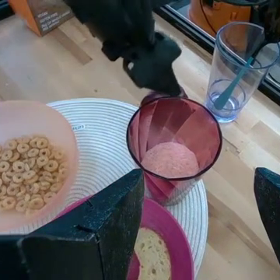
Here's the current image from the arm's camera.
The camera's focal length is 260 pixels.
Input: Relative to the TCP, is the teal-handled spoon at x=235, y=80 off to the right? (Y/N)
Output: Y
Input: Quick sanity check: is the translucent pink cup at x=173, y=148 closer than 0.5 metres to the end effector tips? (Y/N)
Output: Y
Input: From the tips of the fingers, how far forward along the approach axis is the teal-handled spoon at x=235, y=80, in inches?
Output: roughly 9.9 inches
